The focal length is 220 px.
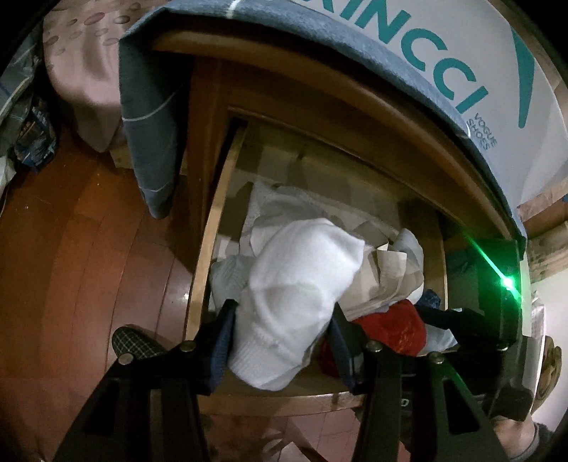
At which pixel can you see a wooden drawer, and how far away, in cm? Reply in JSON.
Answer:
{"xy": [209, 249], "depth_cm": 17.4}

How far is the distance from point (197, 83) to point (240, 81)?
0.101ft

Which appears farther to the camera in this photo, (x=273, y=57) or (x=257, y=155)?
(x=257, y=155)

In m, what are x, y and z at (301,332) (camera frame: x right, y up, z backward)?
(0.009, -0.040, -0.094)

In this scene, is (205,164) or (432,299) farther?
(432,299)

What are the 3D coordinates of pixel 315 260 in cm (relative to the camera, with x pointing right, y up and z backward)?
(1.7, -0.7, -10.2)

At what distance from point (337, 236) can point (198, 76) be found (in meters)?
0.136

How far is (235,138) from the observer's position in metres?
0.216

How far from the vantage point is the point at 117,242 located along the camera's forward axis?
42.0cm

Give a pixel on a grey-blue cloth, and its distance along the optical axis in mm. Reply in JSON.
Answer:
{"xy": [149, 124], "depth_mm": 123}

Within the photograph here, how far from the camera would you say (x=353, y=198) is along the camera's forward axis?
0.339 metres

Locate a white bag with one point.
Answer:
(426,53)

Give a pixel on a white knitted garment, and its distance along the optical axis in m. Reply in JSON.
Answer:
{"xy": [302, 274], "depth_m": 0.100}

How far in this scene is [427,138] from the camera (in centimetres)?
9.9

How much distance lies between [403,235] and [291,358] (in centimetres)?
27.8

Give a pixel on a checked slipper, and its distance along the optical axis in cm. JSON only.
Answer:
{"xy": [131, 341], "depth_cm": 33.0}

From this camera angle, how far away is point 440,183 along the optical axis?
0.565ft

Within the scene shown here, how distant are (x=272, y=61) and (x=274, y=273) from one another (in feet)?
0.338

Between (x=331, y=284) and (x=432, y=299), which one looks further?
(x=432, y=299)

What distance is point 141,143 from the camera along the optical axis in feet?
0.454

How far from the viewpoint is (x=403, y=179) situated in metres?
0.183

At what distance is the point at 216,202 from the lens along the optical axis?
0.616ft
